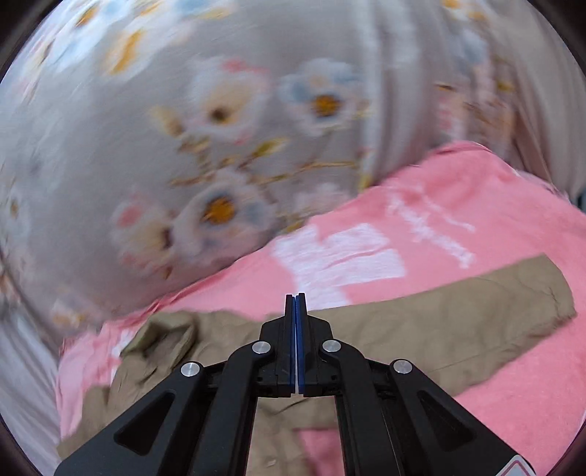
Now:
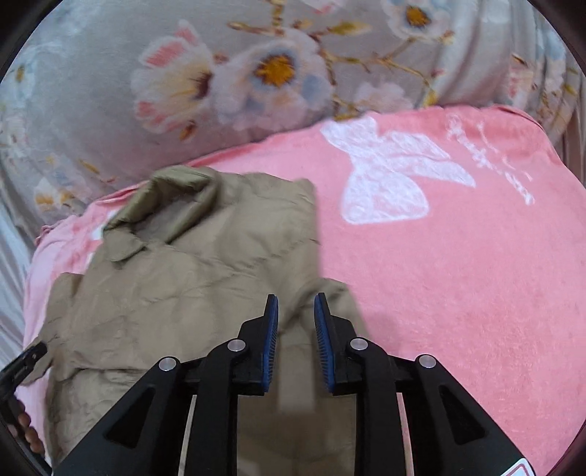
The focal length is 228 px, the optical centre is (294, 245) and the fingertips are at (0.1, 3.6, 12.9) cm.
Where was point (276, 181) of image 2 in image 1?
[235, 317]
